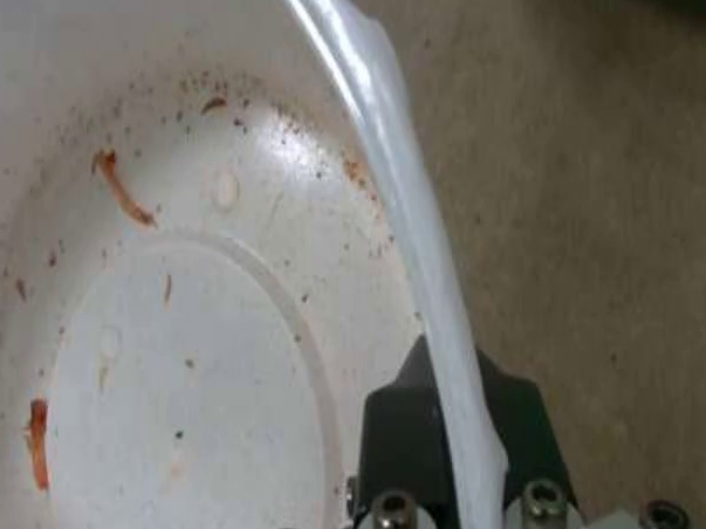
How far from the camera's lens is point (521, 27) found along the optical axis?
2.314 feet

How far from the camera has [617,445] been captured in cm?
64.6

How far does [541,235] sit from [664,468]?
0.247 meters

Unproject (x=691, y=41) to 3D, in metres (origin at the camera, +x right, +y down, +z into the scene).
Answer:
(0.369, -0.183, 0.613)

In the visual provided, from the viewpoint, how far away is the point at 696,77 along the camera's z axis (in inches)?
24.00

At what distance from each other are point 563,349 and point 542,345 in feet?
0.084

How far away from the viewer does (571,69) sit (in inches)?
26.59

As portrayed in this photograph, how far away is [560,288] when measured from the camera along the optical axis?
680 mm

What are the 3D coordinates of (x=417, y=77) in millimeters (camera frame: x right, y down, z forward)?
(87, -185, 775)

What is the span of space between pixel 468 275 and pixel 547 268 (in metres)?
0.097

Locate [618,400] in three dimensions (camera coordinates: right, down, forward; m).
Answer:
(0.312, 0.120, 0.645)

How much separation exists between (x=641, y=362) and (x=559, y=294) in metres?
0.110

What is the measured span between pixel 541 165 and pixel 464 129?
0.349 feet

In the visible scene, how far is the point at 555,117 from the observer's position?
68.4cm

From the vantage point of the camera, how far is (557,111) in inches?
26.89

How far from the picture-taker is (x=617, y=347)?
646 mm

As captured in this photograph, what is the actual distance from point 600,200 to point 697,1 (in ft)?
0.608

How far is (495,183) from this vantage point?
72.0cm
